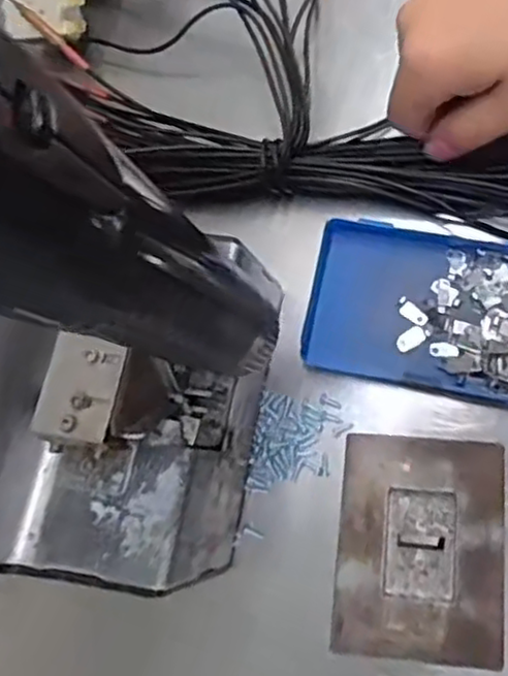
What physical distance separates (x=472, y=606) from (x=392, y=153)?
19.5 centimetres

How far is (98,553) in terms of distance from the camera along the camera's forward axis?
258 millimetres

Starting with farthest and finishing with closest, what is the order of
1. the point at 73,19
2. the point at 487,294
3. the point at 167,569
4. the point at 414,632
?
the point at 73,19 → the point at 487,294 → the point at 414,632 → the point at 167,569

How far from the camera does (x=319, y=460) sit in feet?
1.05

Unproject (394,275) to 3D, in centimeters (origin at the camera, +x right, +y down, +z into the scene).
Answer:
(6.7, -3.0, 32.2)

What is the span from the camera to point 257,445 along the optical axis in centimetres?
32.9

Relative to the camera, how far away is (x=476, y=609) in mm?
271

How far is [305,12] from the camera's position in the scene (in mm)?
361

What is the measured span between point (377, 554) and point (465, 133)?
17.5cm

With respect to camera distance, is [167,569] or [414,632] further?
[414,632]

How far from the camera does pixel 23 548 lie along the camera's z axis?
0.27 m

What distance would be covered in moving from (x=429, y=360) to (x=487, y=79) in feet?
0.42

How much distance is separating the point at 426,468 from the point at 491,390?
0.148ft

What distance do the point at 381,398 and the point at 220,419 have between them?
81mm

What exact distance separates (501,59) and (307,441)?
7.26 inches

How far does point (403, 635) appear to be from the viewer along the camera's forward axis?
0.28m

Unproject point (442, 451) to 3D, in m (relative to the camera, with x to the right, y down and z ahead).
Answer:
(0.077, 0.045, 0.284)

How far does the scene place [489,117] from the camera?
266 millimetres

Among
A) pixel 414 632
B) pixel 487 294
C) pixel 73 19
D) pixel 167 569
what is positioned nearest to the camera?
pixel 167 569

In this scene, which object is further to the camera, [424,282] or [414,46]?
[424,282]

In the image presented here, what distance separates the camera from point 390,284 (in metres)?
0.32

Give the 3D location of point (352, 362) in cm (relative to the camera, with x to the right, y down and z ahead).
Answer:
(4.6, 1.0, 32.2)
